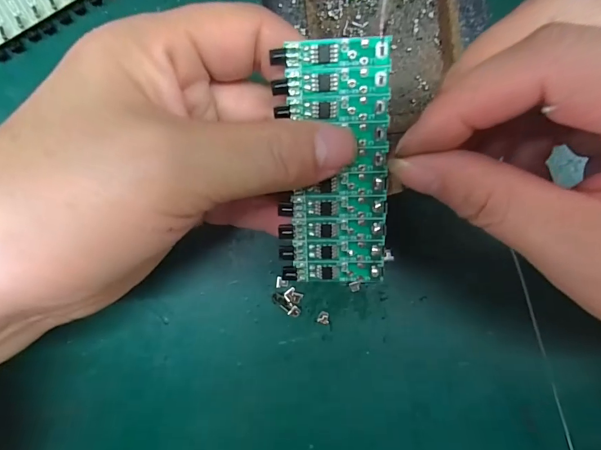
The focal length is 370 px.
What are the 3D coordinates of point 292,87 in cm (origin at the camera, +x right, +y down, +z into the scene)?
(-0.3, -4.3, 11.6)

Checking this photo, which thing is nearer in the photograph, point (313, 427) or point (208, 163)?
point (208, 163)

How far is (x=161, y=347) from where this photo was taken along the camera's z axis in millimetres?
172

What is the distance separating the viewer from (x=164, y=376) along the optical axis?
0.173 meters

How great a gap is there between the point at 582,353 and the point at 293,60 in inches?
7.77

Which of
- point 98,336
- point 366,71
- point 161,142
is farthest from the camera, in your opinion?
point 98,336

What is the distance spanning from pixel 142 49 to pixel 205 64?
19 mm

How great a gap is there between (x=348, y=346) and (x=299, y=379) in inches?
1.11

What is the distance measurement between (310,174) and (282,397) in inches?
4.69

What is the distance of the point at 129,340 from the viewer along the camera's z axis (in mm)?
171

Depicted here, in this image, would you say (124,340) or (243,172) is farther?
(124,340)

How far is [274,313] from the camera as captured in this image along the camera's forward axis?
0.176 meters

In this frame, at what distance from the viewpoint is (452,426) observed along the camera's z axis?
18.7 centimetres

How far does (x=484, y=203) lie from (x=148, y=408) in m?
0.167

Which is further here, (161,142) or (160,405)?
(160,405)

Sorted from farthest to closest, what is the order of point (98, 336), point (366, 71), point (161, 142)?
point (98, 336) > point (366, 71) > point (161, 142)

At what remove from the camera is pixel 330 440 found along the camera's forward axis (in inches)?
7.00

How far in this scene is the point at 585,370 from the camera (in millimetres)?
188

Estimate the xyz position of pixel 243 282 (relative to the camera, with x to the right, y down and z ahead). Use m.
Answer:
(-0.027, 0.027, 0.175)

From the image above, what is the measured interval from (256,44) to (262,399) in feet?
0.497

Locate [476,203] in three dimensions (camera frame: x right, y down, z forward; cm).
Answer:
(5.2, -0.6, 10.9)

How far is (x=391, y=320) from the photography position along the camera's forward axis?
18.2 cm

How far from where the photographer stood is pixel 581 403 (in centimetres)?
18.8
